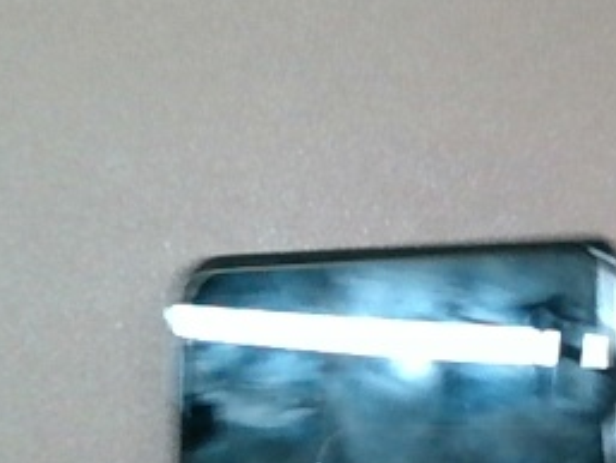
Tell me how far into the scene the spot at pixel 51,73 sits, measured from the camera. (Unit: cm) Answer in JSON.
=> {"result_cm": 18.3}
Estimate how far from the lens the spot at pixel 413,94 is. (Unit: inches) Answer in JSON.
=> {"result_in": 6.5}
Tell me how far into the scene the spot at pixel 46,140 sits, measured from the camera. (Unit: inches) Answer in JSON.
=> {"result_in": 7.1}
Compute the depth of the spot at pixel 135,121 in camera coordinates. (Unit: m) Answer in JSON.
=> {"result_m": 0.177}
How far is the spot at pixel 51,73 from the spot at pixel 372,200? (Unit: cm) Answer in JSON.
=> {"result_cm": 6.4}
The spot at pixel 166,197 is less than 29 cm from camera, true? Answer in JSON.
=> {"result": true}
